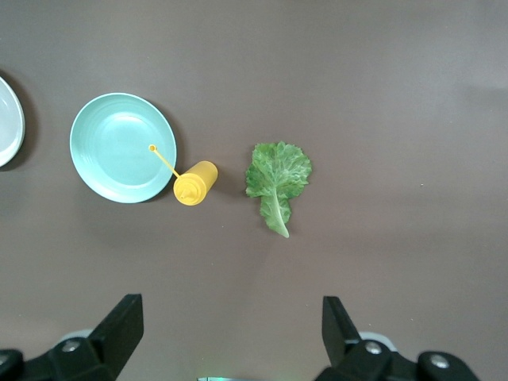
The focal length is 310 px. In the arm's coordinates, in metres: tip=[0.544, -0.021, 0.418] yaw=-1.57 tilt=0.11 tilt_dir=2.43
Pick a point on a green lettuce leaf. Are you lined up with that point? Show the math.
Green lettuce leaf: at (276, 178)
Where the gripper would land: (263, 180)
Error right in the image ~ 0.025 m
Error up in the image ~ 0.007 m
Image right, in the arm's axes = (cos(yaw), sin(yaw)) = (cos(-1.57), sin(-1.57)) = (0.001, -1.000)
Image up, in the arm's axes = (-sin(yaw), cos(yaw)) = (1.000, 0.001)
Move = error right * image right + error up * image up = 0.025 * (0.001, -1.000) + 0.007 * (1.000, 0.001) = (0.007, -0.025) m
New position = tip + move = (0.544, -0.021) + (0.007, -0.025) = (0.551, -0.046) m
Length of the move = sqrt(0.007**2 + (-0.025)**2) = 0.026 m
Lined up (within 0.02 m)? 0.026 >= 0.02, so no
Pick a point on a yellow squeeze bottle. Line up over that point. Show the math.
Yellow squeeze bottle: at (194, 182)
Where the gripper would land: (263, 180)
Error right in the image ~ -0.090 m
Error up in the image ~ 0.020 m
Image right, in the arm's axes = (cos(yaw), sin(yaw)) = (cos(-1.57), sin(-1.57)) = (0.001, -1.000)
Image up, in the arm's axes = (-sin(yaw), cos(yaw)) = (1.000, 0.001)
Move = error right * image right + error up * image up = -0.090 * (0.001, -1.000) + 0.020 * (1.000, 0.001) = (0.020, 0.090) m
New position = tip + move = (0.544, -0.021) + (0.020, 0.090) = (0.564, 0.069) m
Length of the move = sqrt(0.020**2 + 0.090**2) = 0.092 m
Lined up to begin with (within 0.02 m)? 0.092 >= 0.02, so no
